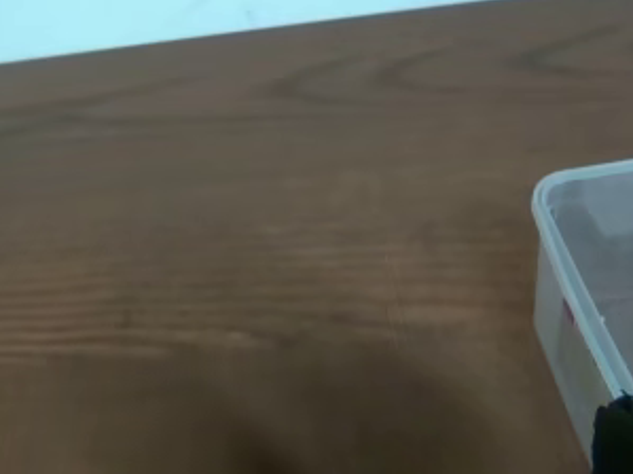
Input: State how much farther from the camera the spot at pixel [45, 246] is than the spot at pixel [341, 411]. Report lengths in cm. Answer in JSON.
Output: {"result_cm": 9.9}
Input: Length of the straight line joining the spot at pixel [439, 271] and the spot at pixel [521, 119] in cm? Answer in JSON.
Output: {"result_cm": 15.6}
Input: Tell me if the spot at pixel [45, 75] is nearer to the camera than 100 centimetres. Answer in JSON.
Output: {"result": true}
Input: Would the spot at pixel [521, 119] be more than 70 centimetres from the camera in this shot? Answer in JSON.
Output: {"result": false}
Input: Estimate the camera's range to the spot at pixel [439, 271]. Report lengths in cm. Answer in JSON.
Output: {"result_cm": 42.3}
